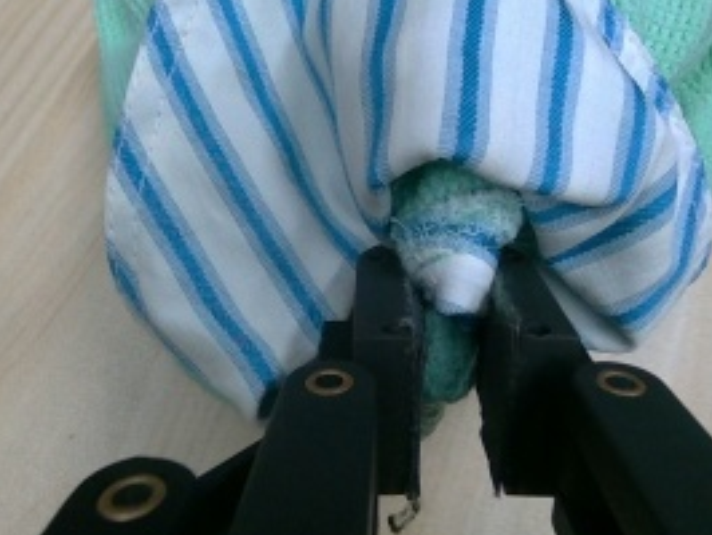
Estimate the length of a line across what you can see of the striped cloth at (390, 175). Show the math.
Physical span ≈ 9.7 cm
Edges: (111, 175), (702, 175)
Span in pixels = 702 − 111 = 591 px
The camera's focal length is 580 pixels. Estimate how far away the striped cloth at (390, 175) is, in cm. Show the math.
Distance = focal length × physical span / span in pixels = 580 × 9.7 / 591 = 9.5 cm
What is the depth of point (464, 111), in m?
0.079
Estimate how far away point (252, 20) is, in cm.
9.8
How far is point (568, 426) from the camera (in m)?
0.075
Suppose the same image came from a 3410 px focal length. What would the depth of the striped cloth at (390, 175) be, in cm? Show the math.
Distance = focal length × physical span / span in pixels = 3410 × 9.7 / 591 = 56.0 cm
